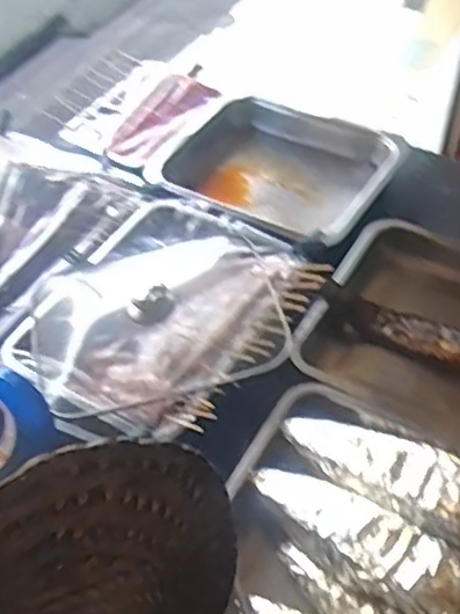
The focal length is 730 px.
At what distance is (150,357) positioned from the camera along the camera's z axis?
2.882 ft

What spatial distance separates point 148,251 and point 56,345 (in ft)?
0.640

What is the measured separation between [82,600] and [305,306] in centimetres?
58.3

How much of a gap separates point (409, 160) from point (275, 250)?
0.933 feet

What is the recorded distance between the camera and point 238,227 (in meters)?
1.071

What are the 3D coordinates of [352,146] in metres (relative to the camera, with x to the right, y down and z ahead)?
(0.213, -0.279, 1.305)

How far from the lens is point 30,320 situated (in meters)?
0.940

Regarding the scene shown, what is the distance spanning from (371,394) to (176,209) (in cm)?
39.4

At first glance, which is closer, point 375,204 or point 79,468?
point 79,468

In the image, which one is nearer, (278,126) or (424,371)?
(424,371)

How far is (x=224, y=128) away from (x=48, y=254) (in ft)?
1.361

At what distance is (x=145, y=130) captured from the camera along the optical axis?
1290 mm

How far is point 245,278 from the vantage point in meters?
0.958

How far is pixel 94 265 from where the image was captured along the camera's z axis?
1018 mm

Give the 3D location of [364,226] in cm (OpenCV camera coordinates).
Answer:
(18.7, -11.2, 103.8)

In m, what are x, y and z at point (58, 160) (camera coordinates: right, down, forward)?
(-0.282, -0.241, 1.208)

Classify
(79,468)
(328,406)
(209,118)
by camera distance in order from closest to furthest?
1. (79,468)
2. (328,406)
3. (209,118)

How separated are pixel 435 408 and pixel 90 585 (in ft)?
2.094

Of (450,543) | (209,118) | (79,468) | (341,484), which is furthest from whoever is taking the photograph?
(209,118)

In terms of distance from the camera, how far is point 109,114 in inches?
52.82

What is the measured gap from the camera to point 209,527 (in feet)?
1.534

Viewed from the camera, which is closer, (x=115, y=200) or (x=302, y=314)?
(x=302, y=314)

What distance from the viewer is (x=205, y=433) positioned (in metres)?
0.806
